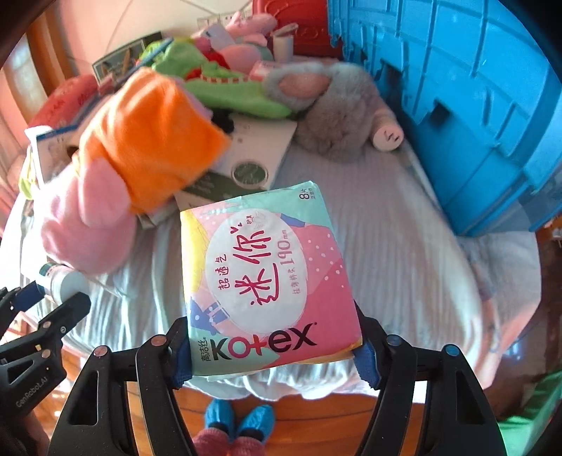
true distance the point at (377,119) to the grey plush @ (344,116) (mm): 63
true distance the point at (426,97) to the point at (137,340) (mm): 351
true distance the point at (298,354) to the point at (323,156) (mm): 227
